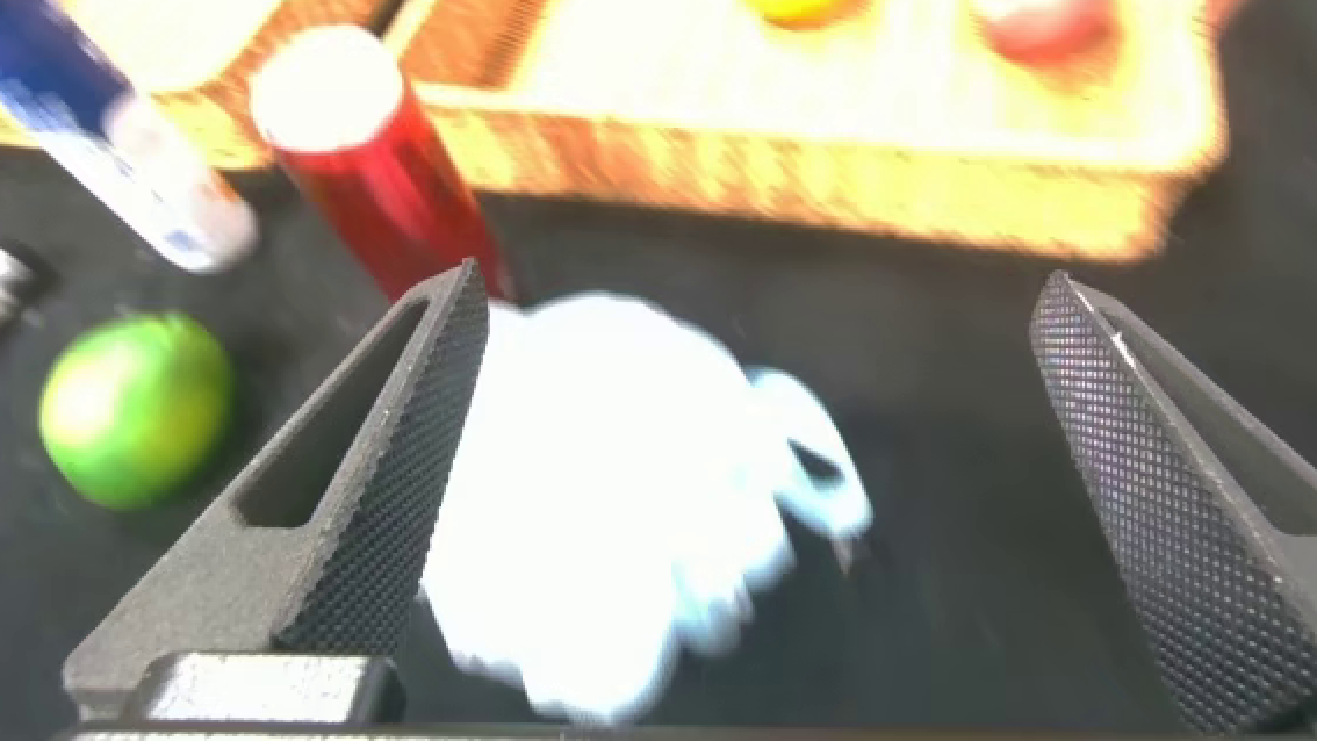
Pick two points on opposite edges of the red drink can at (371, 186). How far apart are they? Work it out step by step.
Real size ~ 5.0 cm
Opposite edges: (323, 215), (441, 145)
Size in pixels = sqrt((441 - 323)**2 + (215 - 145)**2) = 137 px
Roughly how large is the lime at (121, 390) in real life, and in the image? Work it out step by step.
Real size ~ 7.5 cm
Opposite edges: (73, 342), (199, 469)
Size in pixels = sqrt((199 - 73)**2 + (469 - 342)**2) = 179 px
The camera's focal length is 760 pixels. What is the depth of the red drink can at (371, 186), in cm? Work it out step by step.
Depth = focal length * real size / size in pixels = 760 * 5.0 / 137 = 27.7 cm
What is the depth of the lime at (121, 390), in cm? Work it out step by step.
Depth = focal length * real size / size in pixels = 760 * 7.5 / 179 = 31.8 cm
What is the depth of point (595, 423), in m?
0.234
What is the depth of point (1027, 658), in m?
0.272
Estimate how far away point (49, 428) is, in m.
0.309
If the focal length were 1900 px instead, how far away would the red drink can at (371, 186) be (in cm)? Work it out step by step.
Depth = focal length * real size / size in pixels = 1900 * 5.0 / 137 = 69.3 cm
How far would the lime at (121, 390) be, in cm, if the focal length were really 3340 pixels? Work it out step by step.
Depth = focal length * real size / size in pixels = 3340 * 7.5 / 179 = 139.9 cm
